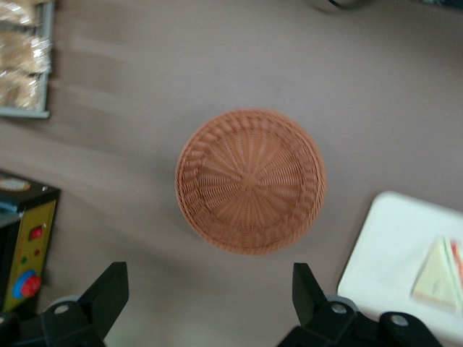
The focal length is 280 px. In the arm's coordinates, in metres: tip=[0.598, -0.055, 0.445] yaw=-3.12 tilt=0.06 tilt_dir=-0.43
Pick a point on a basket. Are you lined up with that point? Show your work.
Basket: pixel (249, 175)
Where the gripper would land: (238, 173)
Gap right in the picture ≈ 0.025 m
Gap up in the picture ≈ -0.005 m
Picture right, in the arm's axes = (cos(yaw), sin(yaw)) = (cos(-3.12), sin(-3.12)) = (-1.000, -0.022)
Picture up, in the arm's axes = (-sin(yaw), cos(yaw)) = (0.022, -1.000)
Move = gap right × picture right + gap up × picture up = 0.025 × (-1.000, -0.022) + (-0.005) × (0.022, -1.000) = (-0.025, 0.004) m
New position = tip + move = (0.598, -0.055) + (-0.025, 0.004) = (0.573, -0.051) m
Length of the move = √((-0.025)² + 0.004²) = 0.025 m
Lined up (within 0.02 m)? 0.025 ≥ 0.02, so no
